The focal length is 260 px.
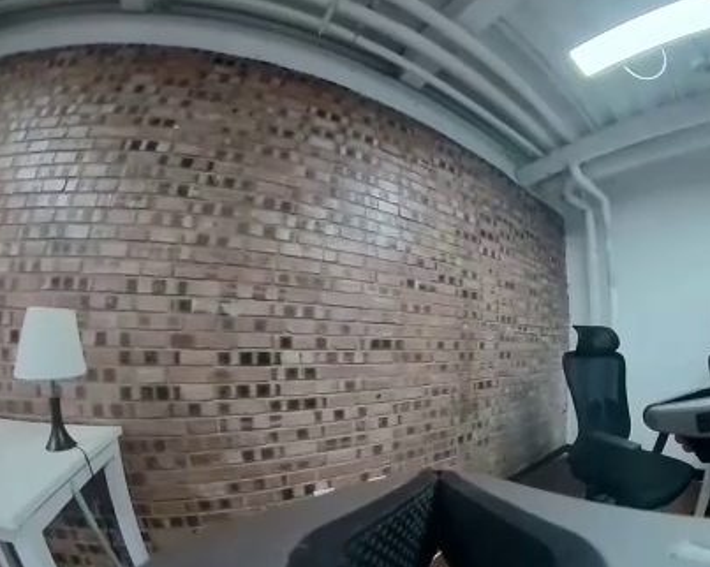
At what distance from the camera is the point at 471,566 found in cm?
5.2

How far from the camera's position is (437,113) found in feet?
5.334

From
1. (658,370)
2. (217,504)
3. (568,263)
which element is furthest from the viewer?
(568,263)

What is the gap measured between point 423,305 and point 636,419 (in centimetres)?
197.7

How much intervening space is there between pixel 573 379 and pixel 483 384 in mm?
542

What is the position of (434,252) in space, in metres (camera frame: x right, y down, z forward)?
(0.414, -0.174, 1.391)

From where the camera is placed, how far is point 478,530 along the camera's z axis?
0.055 metres

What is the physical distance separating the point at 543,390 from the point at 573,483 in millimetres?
776

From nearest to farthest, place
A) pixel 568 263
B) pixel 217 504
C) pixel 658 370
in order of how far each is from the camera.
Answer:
1. pixel 217 504
2. pixel 658 370
3. pixel 568 263

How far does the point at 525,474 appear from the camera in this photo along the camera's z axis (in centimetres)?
137.3

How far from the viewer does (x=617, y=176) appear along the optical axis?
1617 mm

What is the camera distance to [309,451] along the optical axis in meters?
0.956

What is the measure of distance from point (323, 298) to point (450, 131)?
55.57 inches

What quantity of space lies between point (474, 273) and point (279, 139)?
4.044 feet

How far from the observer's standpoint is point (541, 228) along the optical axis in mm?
1934

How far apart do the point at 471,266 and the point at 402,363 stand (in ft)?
2.422

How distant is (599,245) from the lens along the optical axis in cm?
163.2

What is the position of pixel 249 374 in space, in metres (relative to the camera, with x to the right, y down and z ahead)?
(-0.401, 0.317, 0.957)

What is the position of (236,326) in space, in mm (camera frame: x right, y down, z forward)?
(-435, 144, 978)

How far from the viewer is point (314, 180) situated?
120.8 cm

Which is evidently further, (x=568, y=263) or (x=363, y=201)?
(x=568, y=263)

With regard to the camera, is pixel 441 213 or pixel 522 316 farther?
pixel 522 316

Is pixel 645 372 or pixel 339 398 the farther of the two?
pixel 645 372
